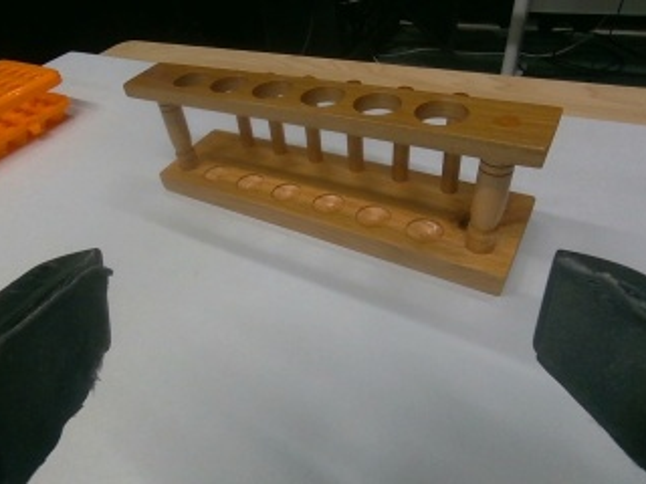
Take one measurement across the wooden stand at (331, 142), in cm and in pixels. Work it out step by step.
Physical size ≈ 25.0 cm
Edges: (131, 81), (532, 203)
Size in the image = √((532 − 131)² + (203 − 81)²) = 419 px
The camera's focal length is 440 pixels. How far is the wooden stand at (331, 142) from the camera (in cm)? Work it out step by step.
Depth = focal length × physical size ÷ size in the image = 440 × 25.0 ÷ 419 = 26.3 cm
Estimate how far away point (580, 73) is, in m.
1.54
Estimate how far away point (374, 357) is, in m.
0.21
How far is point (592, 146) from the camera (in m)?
0.29
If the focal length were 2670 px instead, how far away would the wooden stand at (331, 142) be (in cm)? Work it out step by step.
Depth = focal length × physical size ÷ size in the image = 2670 × 25.0 ÷ 419 = 159.3 cm
